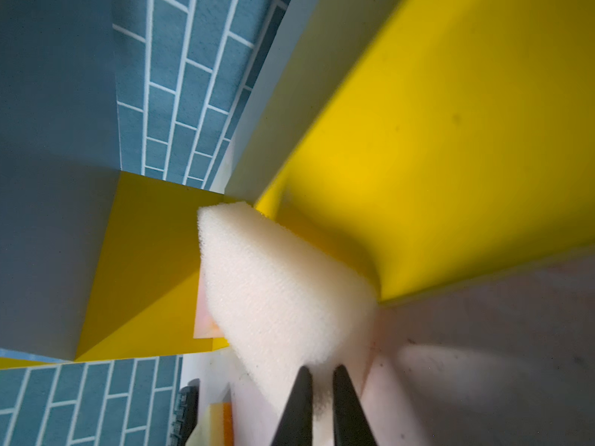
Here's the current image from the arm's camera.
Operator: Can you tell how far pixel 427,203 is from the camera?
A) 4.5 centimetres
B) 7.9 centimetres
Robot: B
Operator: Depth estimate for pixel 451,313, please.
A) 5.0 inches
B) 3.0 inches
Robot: B
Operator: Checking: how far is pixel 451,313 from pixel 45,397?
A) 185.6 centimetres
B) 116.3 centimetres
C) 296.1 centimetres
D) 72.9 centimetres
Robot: D
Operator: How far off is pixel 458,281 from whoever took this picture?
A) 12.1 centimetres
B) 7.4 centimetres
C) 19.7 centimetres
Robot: B
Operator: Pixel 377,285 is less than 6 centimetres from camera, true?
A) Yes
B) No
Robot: B
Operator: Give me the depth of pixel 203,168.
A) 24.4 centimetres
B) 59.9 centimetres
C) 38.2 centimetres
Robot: B
